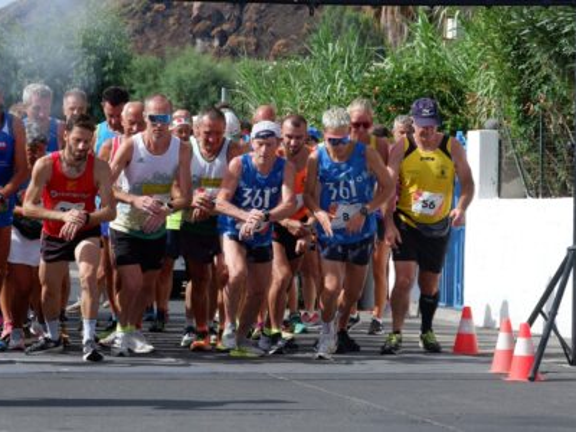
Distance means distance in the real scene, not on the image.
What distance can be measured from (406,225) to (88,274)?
308 centimetres

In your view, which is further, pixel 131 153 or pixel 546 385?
pixel 131 153

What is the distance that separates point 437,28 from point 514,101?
12.2 meters

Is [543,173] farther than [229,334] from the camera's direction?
Yes

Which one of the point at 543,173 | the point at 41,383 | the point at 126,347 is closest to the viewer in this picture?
the point at 41,383

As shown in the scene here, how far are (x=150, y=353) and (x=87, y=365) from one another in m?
1.18

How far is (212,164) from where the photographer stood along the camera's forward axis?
14.9m

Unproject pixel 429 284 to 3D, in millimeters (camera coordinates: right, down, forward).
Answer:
(1138, 549, 15185)

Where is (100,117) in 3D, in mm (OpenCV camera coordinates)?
(-7572, -3975, 76009)

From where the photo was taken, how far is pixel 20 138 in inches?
547

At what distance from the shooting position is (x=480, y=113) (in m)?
25.2

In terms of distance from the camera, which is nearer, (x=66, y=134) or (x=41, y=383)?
(x=41, y=383)

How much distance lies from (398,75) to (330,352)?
16.1m

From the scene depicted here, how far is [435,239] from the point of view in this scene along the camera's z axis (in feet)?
49.8

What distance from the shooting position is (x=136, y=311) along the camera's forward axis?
549 inches

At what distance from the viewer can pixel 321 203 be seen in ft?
47.1

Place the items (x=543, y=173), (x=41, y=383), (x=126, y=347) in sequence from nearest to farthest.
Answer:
(x=41, y=383) < (x=126, y=347) < (x=543, y=173)

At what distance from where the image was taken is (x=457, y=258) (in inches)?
785

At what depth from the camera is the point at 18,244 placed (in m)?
14.0

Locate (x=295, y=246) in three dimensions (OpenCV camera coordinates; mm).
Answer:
(61, 237, 14480)

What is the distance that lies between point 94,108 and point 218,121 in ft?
206

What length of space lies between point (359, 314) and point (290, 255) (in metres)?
5.39

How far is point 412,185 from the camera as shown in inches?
600
